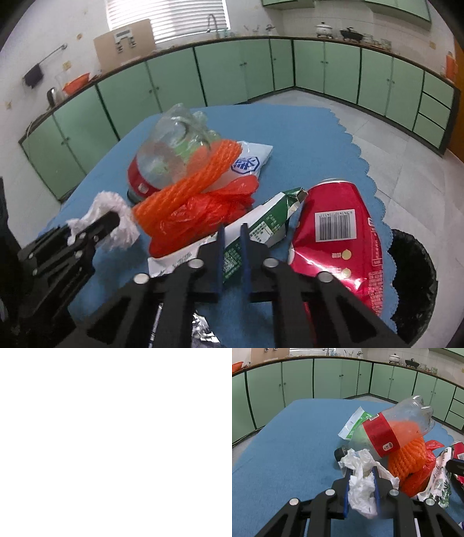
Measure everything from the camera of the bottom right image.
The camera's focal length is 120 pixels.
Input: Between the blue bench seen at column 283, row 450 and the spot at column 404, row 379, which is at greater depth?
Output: spot at column 404, row 379
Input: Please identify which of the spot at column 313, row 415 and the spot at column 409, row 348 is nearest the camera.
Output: spot at column 313, row 415
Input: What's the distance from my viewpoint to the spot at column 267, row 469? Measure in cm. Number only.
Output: 17.6
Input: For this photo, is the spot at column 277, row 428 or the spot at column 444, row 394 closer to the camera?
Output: spot at column 277, row 428
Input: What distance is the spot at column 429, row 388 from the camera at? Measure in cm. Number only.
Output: 153.8
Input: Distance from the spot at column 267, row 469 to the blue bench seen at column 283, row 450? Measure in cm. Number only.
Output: 5.7
